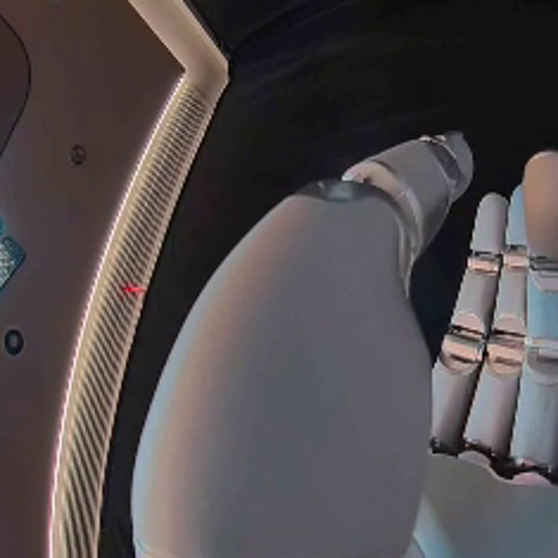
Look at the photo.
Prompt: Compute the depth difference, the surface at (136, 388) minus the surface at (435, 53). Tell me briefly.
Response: About 0.74 m further away.

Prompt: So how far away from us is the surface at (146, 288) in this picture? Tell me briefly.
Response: It's about 1.63 m away.

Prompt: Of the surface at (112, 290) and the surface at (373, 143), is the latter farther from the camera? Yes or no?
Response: No.

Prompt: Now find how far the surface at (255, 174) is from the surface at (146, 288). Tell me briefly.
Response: It's about 0.79 m.

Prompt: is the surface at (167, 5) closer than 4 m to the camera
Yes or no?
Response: Yes.

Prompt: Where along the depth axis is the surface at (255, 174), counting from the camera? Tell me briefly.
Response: Its depth is about 1.22 m.

